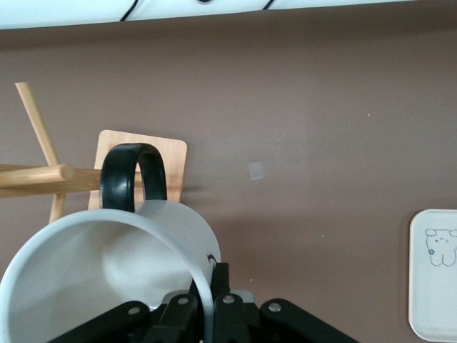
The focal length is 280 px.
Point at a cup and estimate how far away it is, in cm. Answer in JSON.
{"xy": [96, 260], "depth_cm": 16.9}
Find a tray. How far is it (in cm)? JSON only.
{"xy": [432, 309], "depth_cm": 47.0}
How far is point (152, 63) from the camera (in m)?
0.503
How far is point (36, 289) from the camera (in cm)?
13.4
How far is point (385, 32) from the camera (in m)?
0.484
